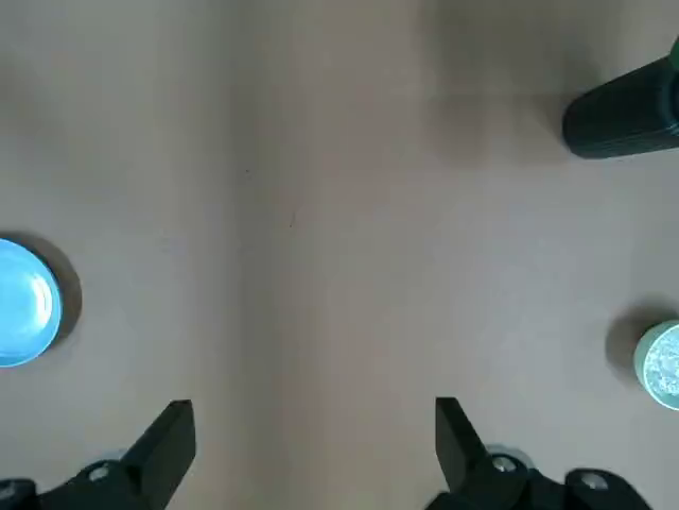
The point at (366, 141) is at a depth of 59.9 centimeters.
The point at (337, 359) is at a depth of 64.4 centimeters.
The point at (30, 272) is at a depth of 62.7 centimeters.
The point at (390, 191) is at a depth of 60.9 centimeters.
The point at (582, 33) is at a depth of 57.6 centimeters.
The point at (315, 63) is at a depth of 58.6 centimeters.
